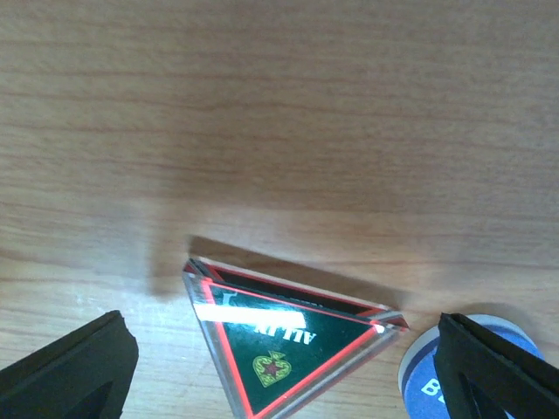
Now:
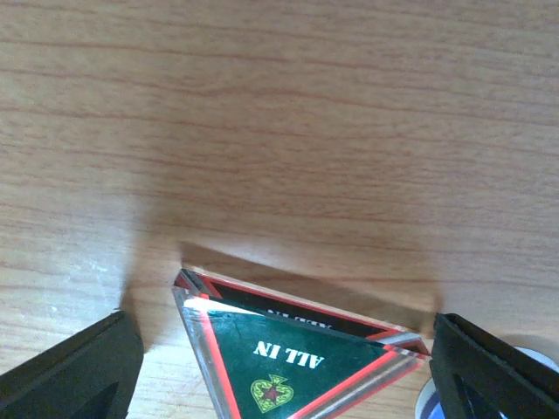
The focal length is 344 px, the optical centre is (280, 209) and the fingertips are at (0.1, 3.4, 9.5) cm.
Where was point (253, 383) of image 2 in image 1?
[255, 359]
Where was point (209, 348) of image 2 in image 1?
[215, 328]
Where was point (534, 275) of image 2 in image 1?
[497, 254]
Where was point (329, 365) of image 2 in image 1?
[321, 340]
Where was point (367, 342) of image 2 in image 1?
[354, 318]
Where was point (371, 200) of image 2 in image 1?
[349, 193]
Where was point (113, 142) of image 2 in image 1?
[129, 152]
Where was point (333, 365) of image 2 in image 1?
[324, 340]
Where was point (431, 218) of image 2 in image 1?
[403, 207]
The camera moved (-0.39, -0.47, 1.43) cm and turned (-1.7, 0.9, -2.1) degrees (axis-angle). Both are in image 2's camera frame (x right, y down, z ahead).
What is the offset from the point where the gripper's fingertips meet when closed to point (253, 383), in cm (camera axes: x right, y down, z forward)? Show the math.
Match in image 1: (255, 359)
Lens distortion: small
Without the rotation = (255, 359) rotated by (1.7, -0.9, 2.1) degrees = (245, 346)
Disparity in y = 346 − 383 = -37 px
Pixels from centre = 346 − 209 = 137 px
Depth = (focal length × move down − pixels from centre × move ahead) / disparity = (344 × (-0.47) − 137 × 1.43) / (-37) = (-161.68 − 195.91) / (-37) = -357.59 / (-37) = 9.7 cm
Right of the camera = (x − centre x) × depth / focal length = (253 − 280) × 9.7 / 344 = -0.8 cm
Down from the camera = (y − centre y) × depth / focal length = (383 − 209) × 9.7 / 344 = 4.9 cm
From the fingertips = (right, down, depth) − fingertips = (-0.8, 4.9, 9.7) − (0.1, 3.4, 9.5) = (-0.9, 1.5, 0.2) cm
Between the fingers? maybe
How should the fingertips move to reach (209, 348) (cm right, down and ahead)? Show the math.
Match in image 1: (215, 328)
Lens distortion: small
Without the rotation = (215, 328) rotated by (1.7, -0.9, 2.1) degrees = (206, 315)
Disparity in y = 315 − 348 = -33 px
Pixels from centre = 315 − 209 = 106 px
Depth = (focal length × move down − pixels from centre × move ahead) / disparity = (344 × (-0.47) − 106 × 1.43) / (-33) = (-161.68 − 151.58) / (-33) = -313.26 / (-33) = 9.5 cm
Right of the camera = (x − centre x) × depth / focal length = (209 − 280) × 9.5 / 344 = -2.0 cm
Down from the camera = (y − centre y) × depth / focal length = (348 − 209) × 9.5 / 344 = 3.8 cm
From the fingertips = (right, down, depth) − fingertips = (-2.0, 3.8, 9.5) − (0.1, 3.4, 9.5) = (-2.1, 0.4, 0.0) cm
Between the fingers? maybe
